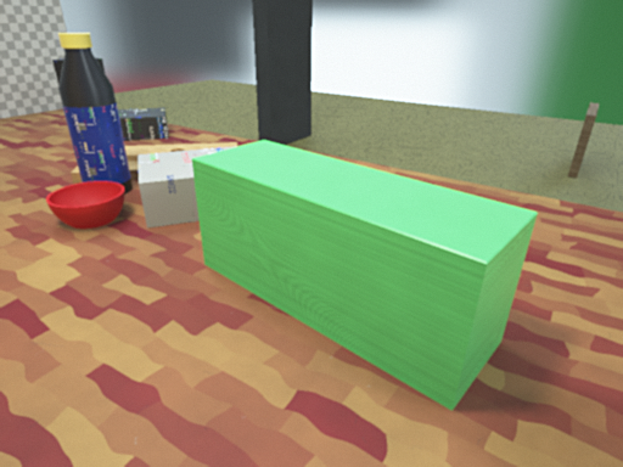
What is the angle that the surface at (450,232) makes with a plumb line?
90 degrees
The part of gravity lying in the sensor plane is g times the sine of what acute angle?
63 degrees
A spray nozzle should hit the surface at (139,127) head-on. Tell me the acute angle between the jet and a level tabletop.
0 degrees
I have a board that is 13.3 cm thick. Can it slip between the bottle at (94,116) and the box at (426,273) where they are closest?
Yes
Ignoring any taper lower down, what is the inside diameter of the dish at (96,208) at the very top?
6.8 cm
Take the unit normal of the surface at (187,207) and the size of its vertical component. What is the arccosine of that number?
90 degrees
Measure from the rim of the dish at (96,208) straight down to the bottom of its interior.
2.3 cm
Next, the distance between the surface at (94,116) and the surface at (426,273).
41.2 cm
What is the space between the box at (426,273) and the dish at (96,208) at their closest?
13.0 cm
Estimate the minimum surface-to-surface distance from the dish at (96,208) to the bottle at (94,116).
2.3 cm
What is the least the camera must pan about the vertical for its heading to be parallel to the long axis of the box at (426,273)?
49 degrees
